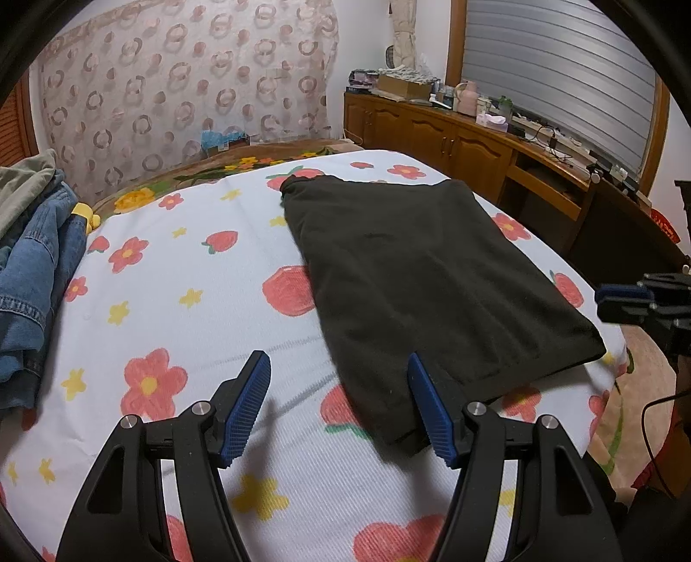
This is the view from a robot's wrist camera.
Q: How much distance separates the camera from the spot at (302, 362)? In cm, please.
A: 14.8 cm
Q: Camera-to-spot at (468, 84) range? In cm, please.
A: 106.6 cm
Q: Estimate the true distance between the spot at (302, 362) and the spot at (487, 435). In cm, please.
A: 10.8 cm
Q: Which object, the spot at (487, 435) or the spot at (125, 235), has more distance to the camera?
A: The spot at (125, 235)
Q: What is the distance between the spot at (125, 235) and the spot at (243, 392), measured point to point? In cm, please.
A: 28.1 cm
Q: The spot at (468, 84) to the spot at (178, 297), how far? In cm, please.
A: 173.6 cm
